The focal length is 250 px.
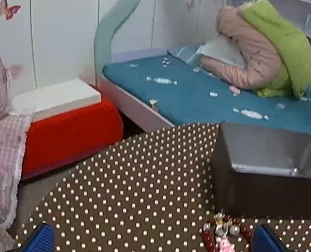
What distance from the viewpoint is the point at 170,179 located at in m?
0.303

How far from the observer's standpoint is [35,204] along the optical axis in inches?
42.27

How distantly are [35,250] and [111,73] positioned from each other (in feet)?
4.612

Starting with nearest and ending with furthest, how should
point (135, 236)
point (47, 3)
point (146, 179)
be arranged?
point (135, 236), point (146, 179), point (47, 3)

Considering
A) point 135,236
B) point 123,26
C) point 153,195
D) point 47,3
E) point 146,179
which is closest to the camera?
point 135,236

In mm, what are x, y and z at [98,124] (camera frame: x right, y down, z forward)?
(-295, -10, 1268)

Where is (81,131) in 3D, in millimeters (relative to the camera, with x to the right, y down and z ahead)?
(-373, 21, 1219)

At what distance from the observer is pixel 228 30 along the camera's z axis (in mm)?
1390

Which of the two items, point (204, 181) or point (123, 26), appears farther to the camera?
point (123, 26)

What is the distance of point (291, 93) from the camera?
1.357 m

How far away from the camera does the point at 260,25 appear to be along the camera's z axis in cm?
124.6

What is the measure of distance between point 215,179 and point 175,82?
1.095 meters

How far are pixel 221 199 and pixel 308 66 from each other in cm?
135.4

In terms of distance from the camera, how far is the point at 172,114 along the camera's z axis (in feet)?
3.469

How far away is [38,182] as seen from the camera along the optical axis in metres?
1.195

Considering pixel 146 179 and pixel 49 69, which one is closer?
pixel 146 179

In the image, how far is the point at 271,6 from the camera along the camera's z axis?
1.274 metres

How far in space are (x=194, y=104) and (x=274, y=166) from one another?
82.4 centimetres

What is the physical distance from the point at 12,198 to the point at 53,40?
887 millimetres

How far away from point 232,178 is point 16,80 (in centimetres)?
134.6

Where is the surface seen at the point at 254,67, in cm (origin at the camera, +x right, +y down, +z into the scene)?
(54.0, -33.1, 126.2)

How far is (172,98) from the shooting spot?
3.856 feet

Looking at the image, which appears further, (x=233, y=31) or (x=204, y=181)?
(x=233, y=31)
